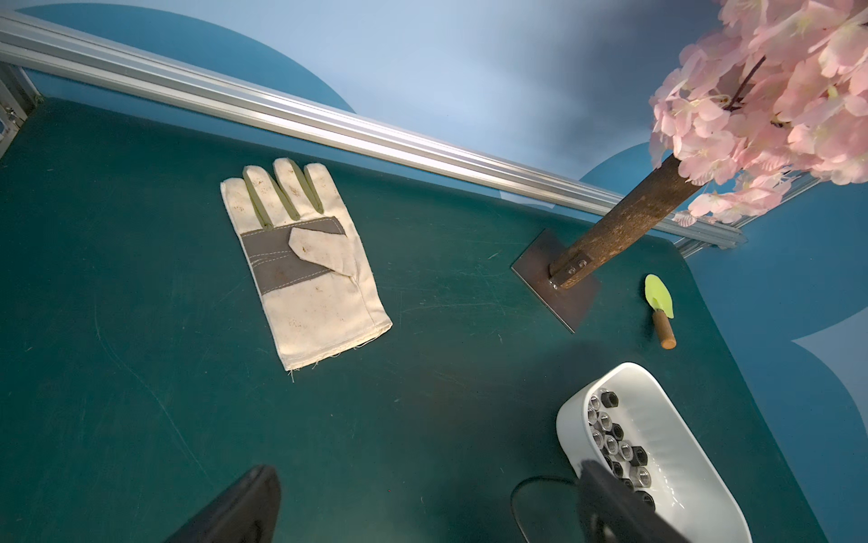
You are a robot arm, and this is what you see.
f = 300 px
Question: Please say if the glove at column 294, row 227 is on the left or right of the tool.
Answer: left

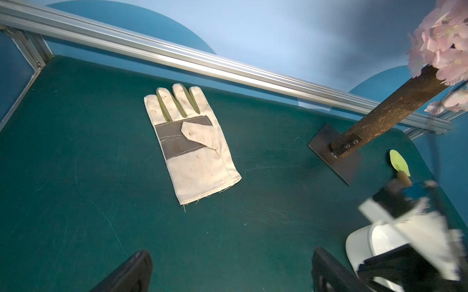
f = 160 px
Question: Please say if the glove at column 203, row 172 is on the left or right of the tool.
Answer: left

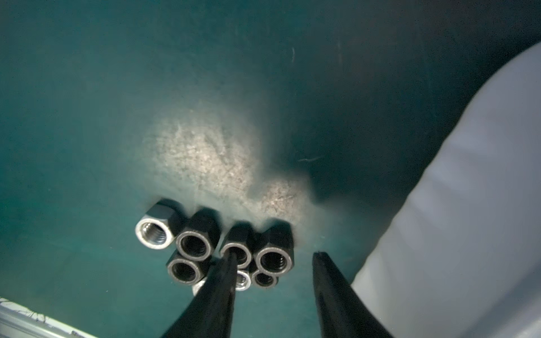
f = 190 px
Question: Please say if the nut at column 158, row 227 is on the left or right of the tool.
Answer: left

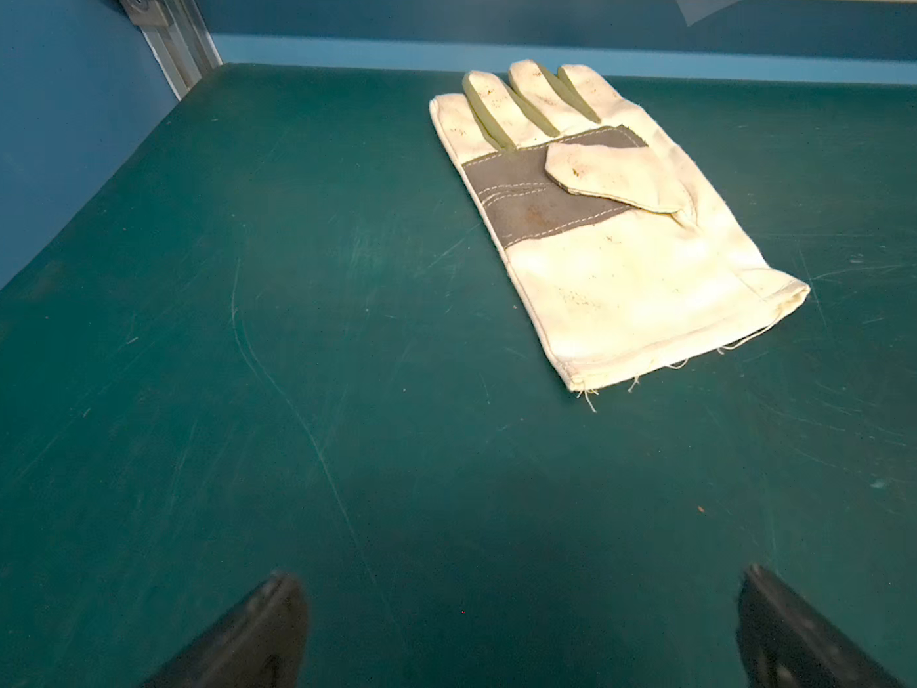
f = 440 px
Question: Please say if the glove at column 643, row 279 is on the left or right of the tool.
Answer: right

